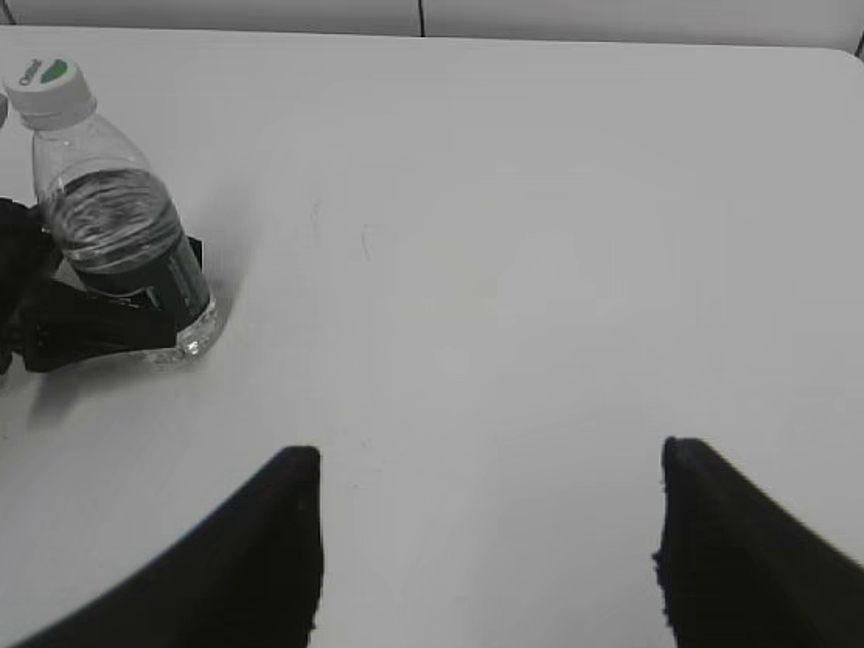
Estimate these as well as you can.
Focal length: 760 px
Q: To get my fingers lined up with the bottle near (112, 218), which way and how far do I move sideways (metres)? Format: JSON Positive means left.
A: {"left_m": 0.180}
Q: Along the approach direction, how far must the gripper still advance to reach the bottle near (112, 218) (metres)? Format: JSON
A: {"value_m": 0.270}
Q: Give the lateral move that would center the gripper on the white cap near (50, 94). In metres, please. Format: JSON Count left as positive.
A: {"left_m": 0.190}
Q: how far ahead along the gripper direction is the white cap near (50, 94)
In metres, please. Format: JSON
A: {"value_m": 0.259}
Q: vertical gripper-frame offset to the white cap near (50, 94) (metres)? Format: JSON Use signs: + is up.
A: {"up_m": 0.034}
